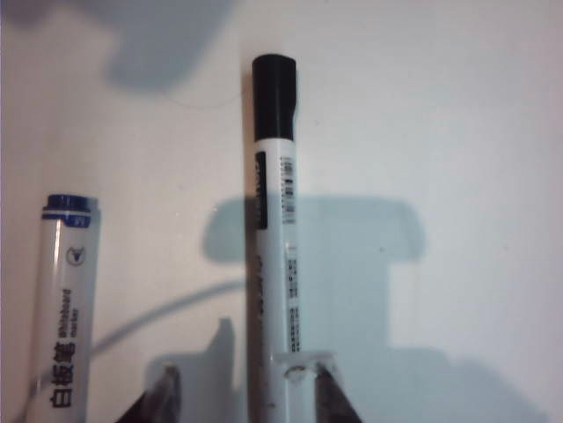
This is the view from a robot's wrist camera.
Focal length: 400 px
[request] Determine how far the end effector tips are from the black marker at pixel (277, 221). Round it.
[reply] About 7 centimetres
